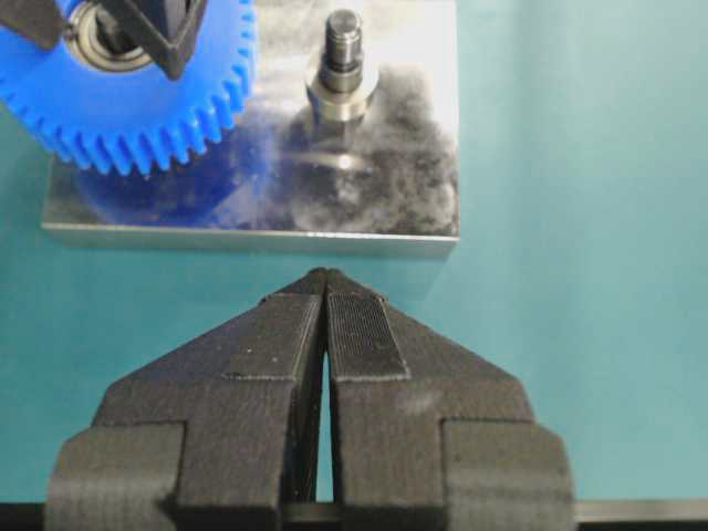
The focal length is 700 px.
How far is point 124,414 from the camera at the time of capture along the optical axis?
0.264 ft

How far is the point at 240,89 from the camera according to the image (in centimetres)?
21.4

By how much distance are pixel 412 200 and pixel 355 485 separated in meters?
0.190

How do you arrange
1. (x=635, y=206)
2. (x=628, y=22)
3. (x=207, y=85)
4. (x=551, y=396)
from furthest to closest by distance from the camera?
(x=628, y=22), (x=635, y=206), (x=551, y=396), (x=207, y=85)

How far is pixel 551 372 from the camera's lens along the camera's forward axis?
0.263 metres

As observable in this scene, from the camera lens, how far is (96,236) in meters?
0.256

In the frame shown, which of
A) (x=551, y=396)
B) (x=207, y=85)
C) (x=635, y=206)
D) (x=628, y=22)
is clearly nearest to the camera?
(x=207, y=85)

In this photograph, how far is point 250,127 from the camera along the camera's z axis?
262 mm

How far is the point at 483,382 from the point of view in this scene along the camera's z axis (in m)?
0.084

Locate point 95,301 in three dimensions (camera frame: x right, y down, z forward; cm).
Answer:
(-9.3, 1.5, 26.6)

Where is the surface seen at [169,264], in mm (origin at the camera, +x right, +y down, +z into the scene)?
(-66, 1, 271)

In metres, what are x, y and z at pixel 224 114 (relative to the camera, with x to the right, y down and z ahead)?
(-0.036, -0.045, 0.218)

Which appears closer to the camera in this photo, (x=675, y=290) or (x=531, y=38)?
(x=675, y=290)

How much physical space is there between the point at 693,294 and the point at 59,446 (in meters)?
0.245

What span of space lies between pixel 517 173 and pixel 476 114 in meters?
0.030

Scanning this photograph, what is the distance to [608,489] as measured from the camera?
0.252 m

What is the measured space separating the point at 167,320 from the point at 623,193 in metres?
0.187

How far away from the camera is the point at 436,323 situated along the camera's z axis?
0.876 ft

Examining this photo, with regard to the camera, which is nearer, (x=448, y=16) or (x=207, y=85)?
(x=207, y=85)

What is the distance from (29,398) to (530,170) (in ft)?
0.693

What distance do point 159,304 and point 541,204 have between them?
0.155m

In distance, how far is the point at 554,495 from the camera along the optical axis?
0.071 meters

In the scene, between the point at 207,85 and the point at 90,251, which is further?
the point at 90,251
